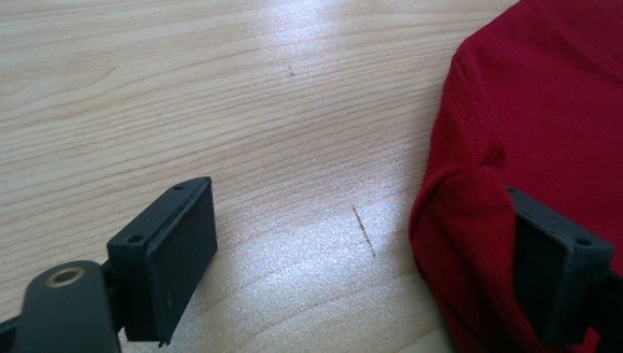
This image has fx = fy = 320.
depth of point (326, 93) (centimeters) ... 13.4
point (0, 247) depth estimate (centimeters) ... 10.2
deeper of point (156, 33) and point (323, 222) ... point (156, 33)
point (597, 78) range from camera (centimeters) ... 13.1
